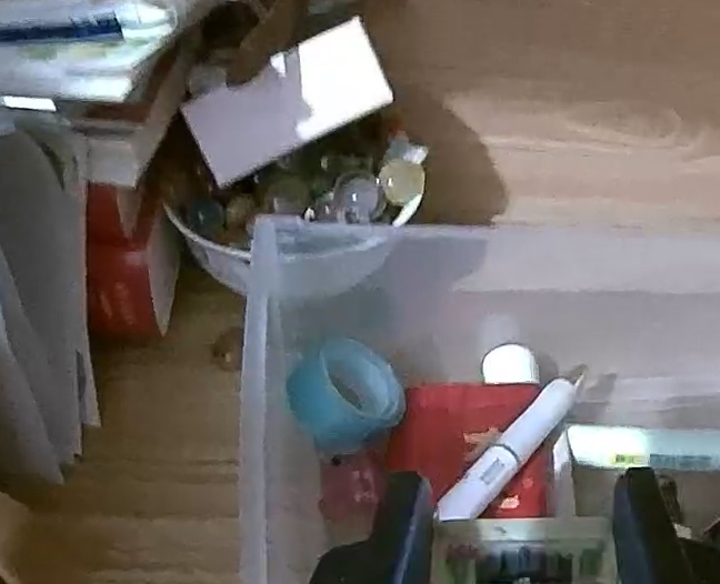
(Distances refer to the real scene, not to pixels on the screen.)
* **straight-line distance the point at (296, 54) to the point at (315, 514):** 6.1 inches
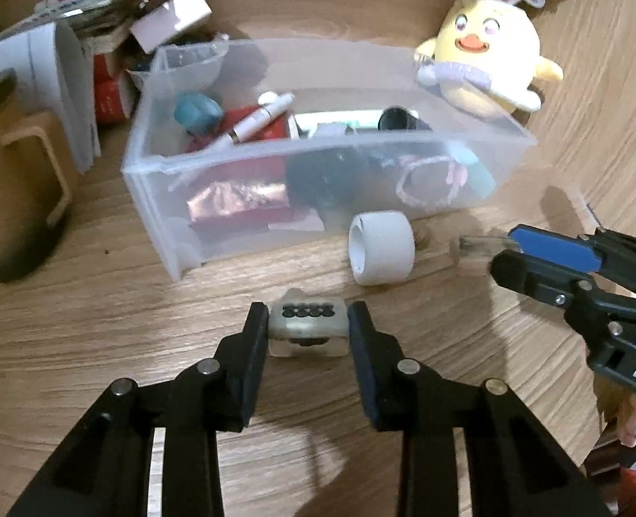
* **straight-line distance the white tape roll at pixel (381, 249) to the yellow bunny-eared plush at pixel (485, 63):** 11.9 inches
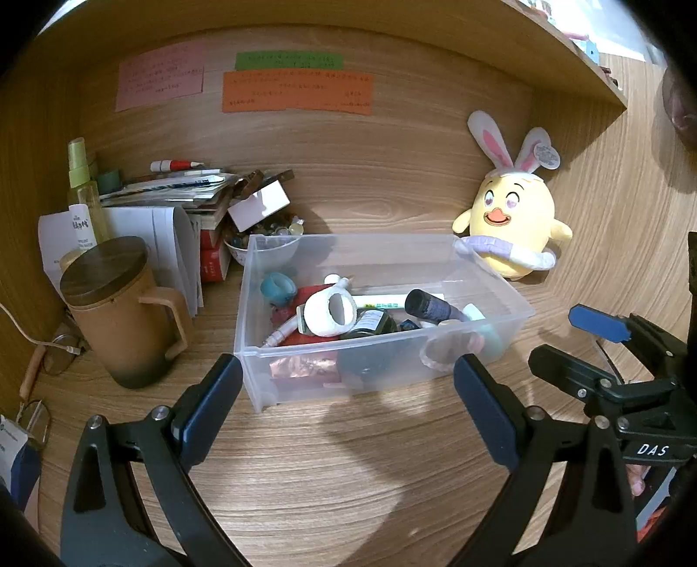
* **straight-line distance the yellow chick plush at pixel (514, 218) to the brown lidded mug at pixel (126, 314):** 18.2 inches
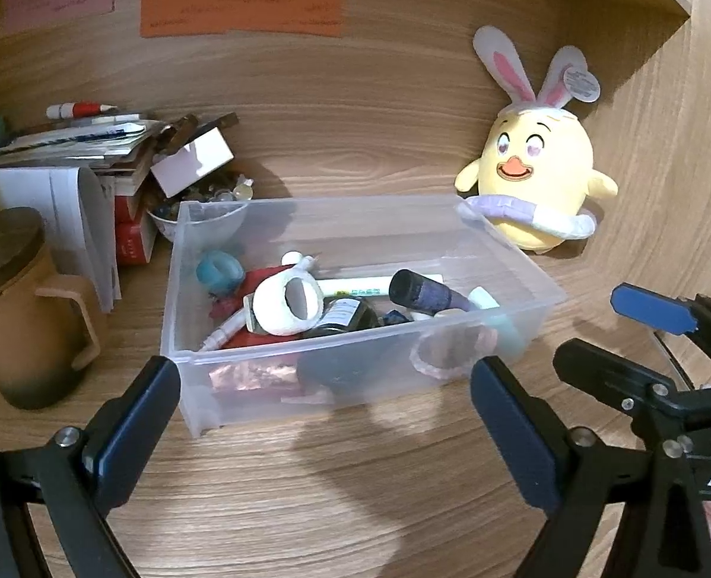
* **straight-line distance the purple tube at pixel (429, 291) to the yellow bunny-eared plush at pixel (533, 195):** 7.8 inches
